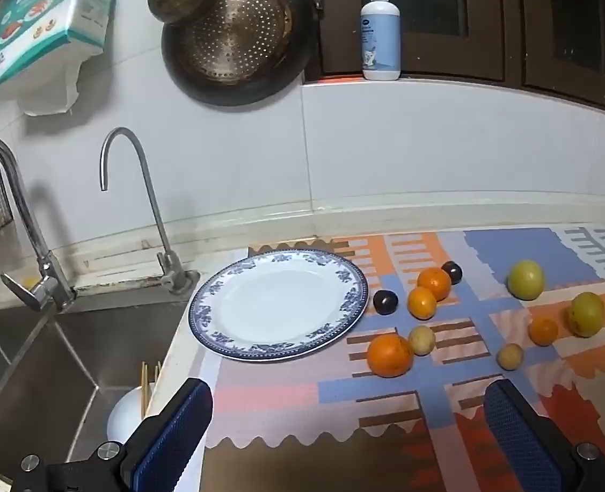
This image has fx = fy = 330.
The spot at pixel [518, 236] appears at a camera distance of 47 centimetres.
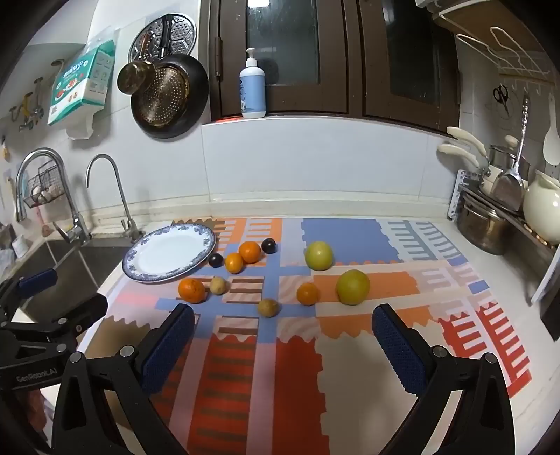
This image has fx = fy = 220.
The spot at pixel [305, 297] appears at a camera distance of 29 centimetres.
